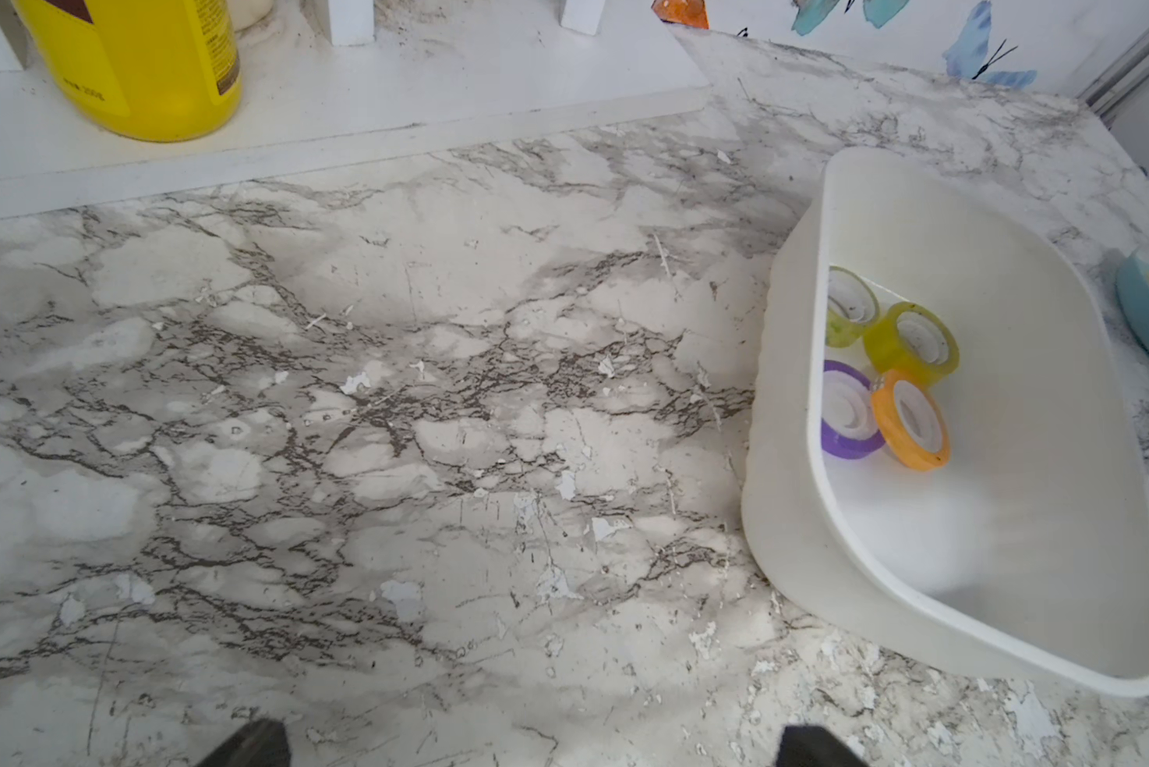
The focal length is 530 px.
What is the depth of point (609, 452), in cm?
24.0
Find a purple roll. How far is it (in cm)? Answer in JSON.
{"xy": [849, 424], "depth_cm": 26.9}
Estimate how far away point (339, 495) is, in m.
0.203
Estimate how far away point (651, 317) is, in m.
0.278
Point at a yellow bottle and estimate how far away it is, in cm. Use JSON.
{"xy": [132, 34], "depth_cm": 19.0}
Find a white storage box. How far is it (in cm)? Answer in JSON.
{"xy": [995, 564], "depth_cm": 25.4}
